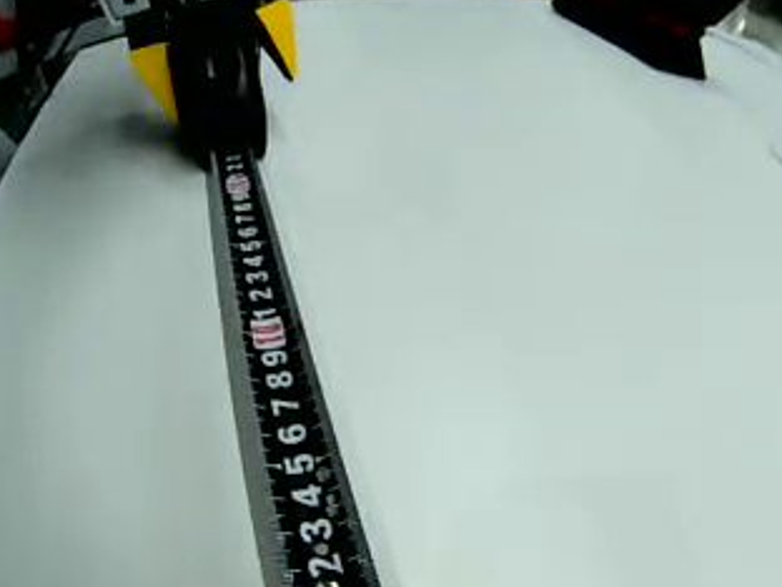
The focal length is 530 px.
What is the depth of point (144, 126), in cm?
31.4
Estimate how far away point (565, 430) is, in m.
0.162
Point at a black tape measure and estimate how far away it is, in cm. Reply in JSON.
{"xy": [299, 490], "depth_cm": 14.0}
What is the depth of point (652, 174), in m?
0.271
